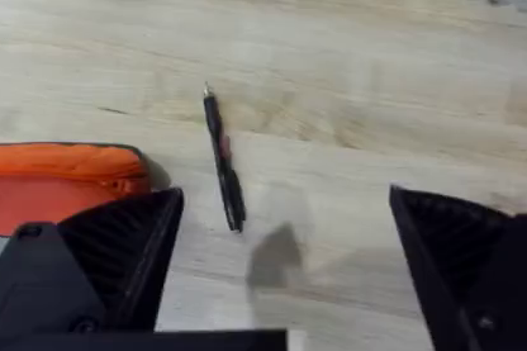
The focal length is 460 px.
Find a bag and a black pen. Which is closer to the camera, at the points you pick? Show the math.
Bag: pixel (10, 184), depth ≈ 35.3 cm
Black pen: pixel (226, 165), depth ≈ 42.0 cm
Comparison: 35.3 < 42.0
Closer to the camera: bag
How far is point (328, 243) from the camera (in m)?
0.403
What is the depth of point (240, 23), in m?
0.461
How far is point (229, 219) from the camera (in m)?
0.405
